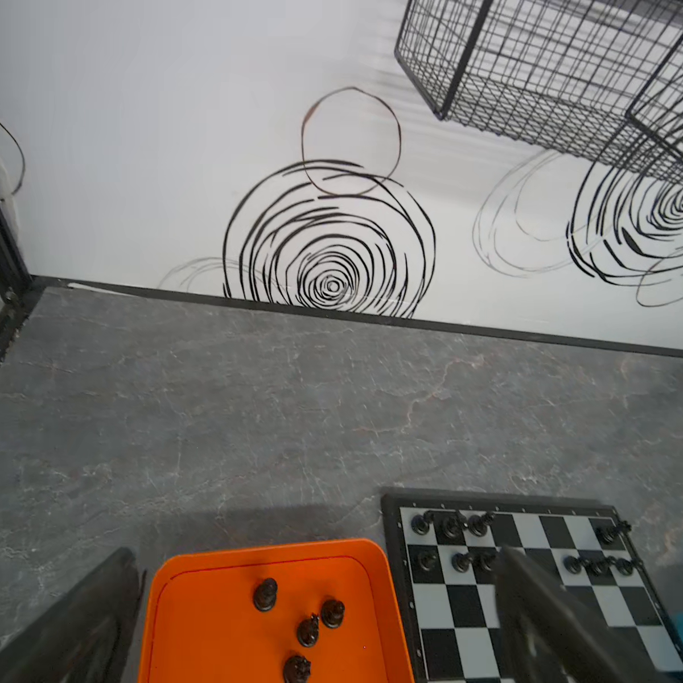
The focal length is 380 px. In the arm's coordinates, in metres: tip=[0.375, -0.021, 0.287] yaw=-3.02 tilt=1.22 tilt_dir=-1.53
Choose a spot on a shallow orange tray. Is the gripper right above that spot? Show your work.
Shallow orange tray: pixel (210, 638)
Spot straight below the gripper: (242, 680)
Gap right in the picture: about -0.028 m
Gap up in the picture: about 0.024 m
Picture right, in the arm's axes = (cos(yaw), sin(yaw)) = (cos(-3.02), sin(-3.02)) = (-0.993, -0.121)
Picture up, in the arm's axes = (-sin(yaw), cos(yaw)) = (0.121, -0.993)
Move = gap right * picture right + gap up * picture up = -0.028 * (-0.993, -0.121) + 0.024 * (0.121, -0.993) = (0.031, -0.020) m
New position = tip + move = (0.375, -0.021) + (0.031, -0.020) = (0.406, -0.041) m
Distance to move = sqrt(0.031^2 + (-0.020)^2) = 0.037 m
Lined up (within 0.02 m)? 0.037 >= 0.02, so no
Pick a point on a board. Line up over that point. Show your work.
Board: pixel (445, 599)
Spot straight below the gripper: (242, 680)
Gap right in the picture: about 0.174 m
Gap up in the picture: about 0.052 m
Picture right, in the arm's axes = (cos(yaw), sin(yaw)) = (cos(-3.02), sin(-3.02)) = (-0.993, -0.121)
Picture up, in the arm's axes = (-sin(yaw), cos(yaw)) = (0.121, -0.993)
Move = gap right * picture right + gap up * picture up = 0.174 * (-0.993, -0.121) + 0.052 * (0.121, -0.993) = (-0.166, -0.073) m
New position = tip + move = (0.375, -0.021) + (-0.166, -0.073) = (0.209, -0.094) m
Distance to move = sqrt((-0.166)^2 + (-0.073)^2) = 0.181 m
Lined up before the move (within 0.02 m)? 0.181 >= 0.02, so no
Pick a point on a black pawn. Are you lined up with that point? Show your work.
Black pawn: pixel (267, 591)
Spot straight below the gripper: (242, 680)
Gap right in the picture: about 0.012 m
Gap up in the picture: about 0.051 m
Picture right, in the arm's axes = (cos(yaw), sin(yaw)) = (cos(-3.02), sin(-3.02)) = (-0.993, -0.121)
Picture up, in the arm's axes = (-sin(yaw), cos(yaw)) = (0.121, -0.993)
Move = gap right * picture right + gap up * picture up = 0.012 * (-0.993, -0.121) + 0.051 * (0.121, -0.993) = (-0.006, -0.052) m
New position = tip + move = (0.375, -0.021) + (-0.006, -0.052) = (0.369, -0.073) m
Distance to move = sqrt((-0.006)^2 + (-0.052)^2) = 0.052 m
Lined up (within 0.02 m)? 0.052 >= 0.02, so no
